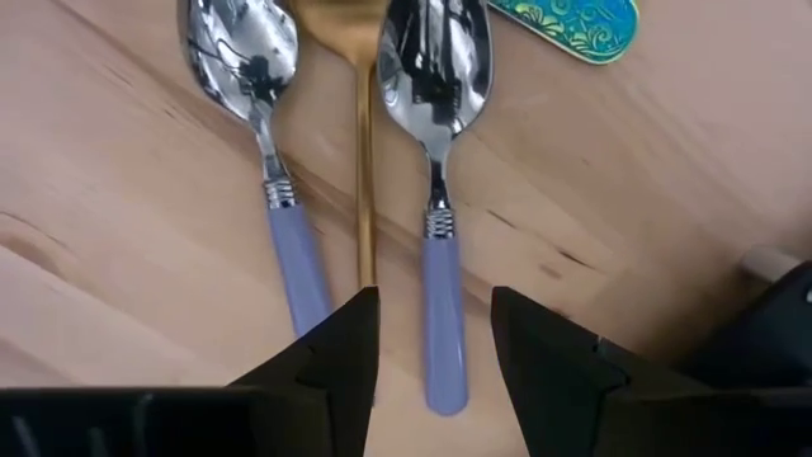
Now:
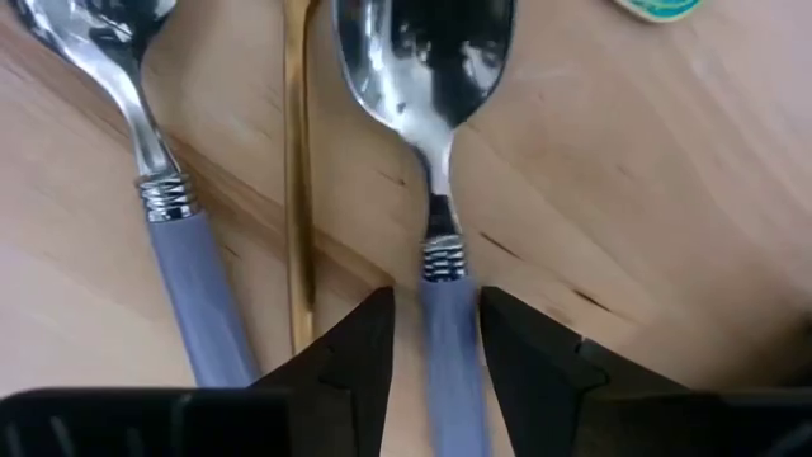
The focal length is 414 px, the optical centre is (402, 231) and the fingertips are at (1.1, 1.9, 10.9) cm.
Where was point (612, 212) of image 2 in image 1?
[581, 193]
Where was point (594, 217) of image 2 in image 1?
[568, 197]
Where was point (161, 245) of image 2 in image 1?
[275, 223]
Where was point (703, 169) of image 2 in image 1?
[644, 159]
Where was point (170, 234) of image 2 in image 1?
[281, 217]
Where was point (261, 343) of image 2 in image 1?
[337, 294]
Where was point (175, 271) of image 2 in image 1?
[282, 240]
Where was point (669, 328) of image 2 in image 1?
[634, 279]
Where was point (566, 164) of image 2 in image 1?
[545, 160]
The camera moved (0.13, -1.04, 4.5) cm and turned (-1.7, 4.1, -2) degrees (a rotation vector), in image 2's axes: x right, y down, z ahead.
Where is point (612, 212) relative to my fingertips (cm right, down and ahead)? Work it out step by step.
In image 1: (581, 193)
Lens distortion: small
Corrected for the turn = (581, 193) rotated by (1.7, -4.1, 2) degrees = (549, 187)
Parallax in x = 549 − 612 = -63 px
Pixels from centre = 549 − 402 = 147 px
Depth = (focal length × move right − pixels from centre × move ahead) ÷ parallax = (414 × 0.13 − 147 × 4.5) ÷ (-63) = (53.82 − 661.5) ÷ (-63) = -607.68 ÷ (-63) = 9.6 cm
Right of the camera = (x − centre x) × depth ÷ focal length = (612 − 402) × 9.6 ÷ 414 = 4.9 cm
Down from the camera = (y − centre y) × depth ÷ focal length = (212 − 231) × 9.6 ÷ 414 = -0.4 cm
From the fingertips = (right, down, depth) − fingertips = (4.9, -0.4, 9.6) − (1.1, 1.9, 10.9) = (3.8, -2.3, -1.3) cm
Between the fingers? no
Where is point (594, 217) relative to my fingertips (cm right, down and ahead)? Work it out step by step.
In image 1: (568, 197)
Lens distortion: small
Corrected for the turn = (568, 197) rotated by (1.7, -4.1, 2) degrees = (536, 191)
Parallax in x = 536 − 594 = -58 px
Pixels from centre = 536 − 402 = 134 px
Depth = (focal length × move right − pixels from centre × move ahead) ÷ parallax = (414 × 0.13 − 134 × 4.5) ÷ (-58) = (53.82 − 603) ÷ (-58) = -549.18 ÷ (-58) = 9.5 cm
Right of the camera = (x − centre x) × depth ÷ focal length = (594 − 402) × 9.5 ÷ 414 = 4.4 cm
Down from the camera = (y − centre y) × depth ÷ focal length = (217 − 231) × 9.5 ÷ 414 = -0.3 cm
From the fingertips = (right, down, depth) − fingertips = (4.4, -0.3, 9.5) − (1.1, 1.9, 10.9) = (3.3, -2.2, -1.4) cm
Between the fingers? no
